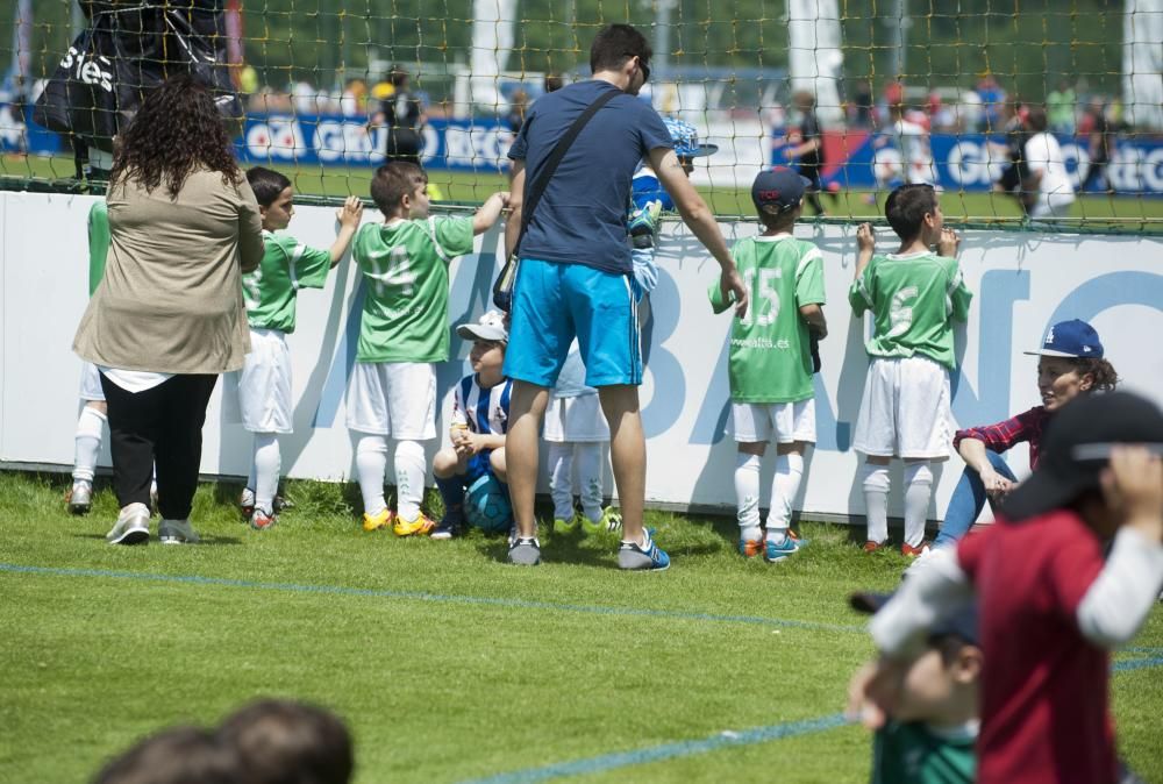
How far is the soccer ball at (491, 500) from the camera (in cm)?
1673.4
